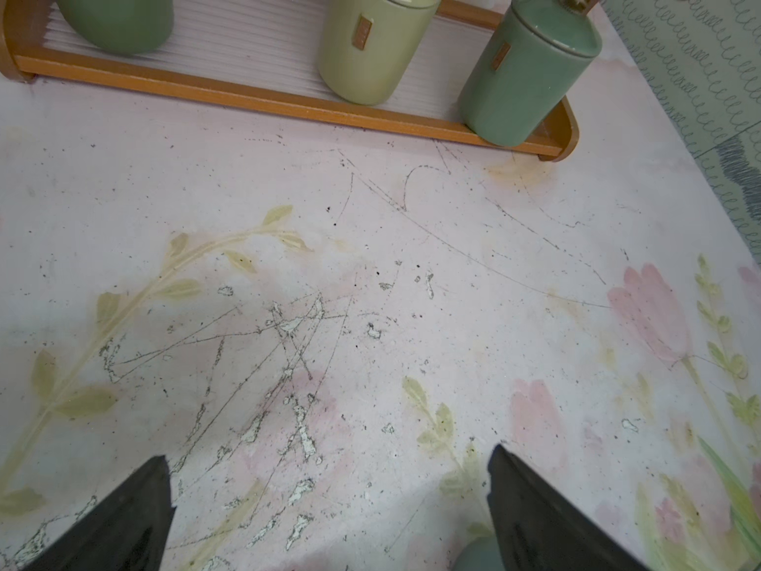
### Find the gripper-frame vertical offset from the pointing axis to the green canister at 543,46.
You'd move 5 in up.

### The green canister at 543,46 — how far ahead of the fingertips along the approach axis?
That'd be 9 in.

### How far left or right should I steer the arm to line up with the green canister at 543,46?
6 in to the right, roughly.

